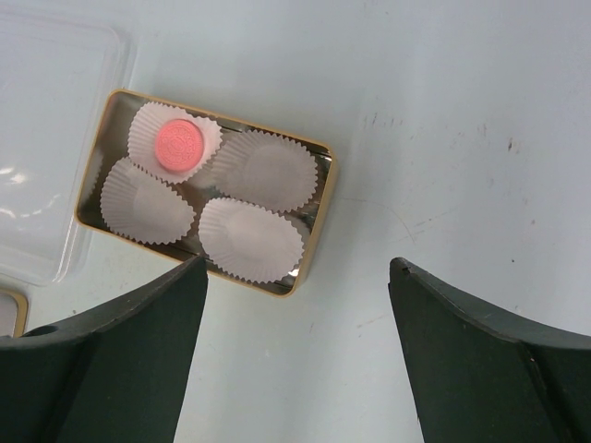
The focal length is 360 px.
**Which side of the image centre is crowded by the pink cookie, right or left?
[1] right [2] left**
[2]

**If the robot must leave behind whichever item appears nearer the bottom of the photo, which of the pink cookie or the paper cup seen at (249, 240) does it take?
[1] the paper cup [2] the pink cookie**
[2]

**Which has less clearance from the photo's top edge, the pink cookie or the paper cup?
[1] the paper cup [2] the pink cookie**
[2]

